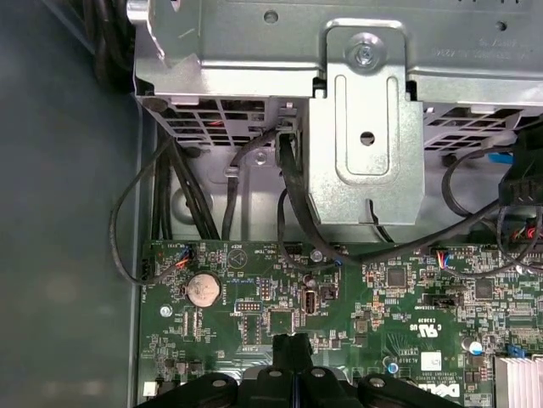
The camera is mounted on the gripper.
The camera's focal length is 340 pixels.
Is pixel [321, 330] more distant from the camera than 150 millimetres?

yep

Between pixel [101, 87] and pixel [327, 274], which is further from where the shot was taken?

Pixel [327, 274] is farther.

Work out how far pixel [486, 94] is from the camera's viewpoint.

The camera is 146 millimetres from pixel [486, 94].

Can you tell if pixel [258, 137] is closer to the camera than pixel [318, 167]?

nope

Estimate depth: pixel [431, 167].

It's 240 millimetres away.

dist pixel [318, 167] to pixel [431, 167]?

About 140 millimetres, straight-line.

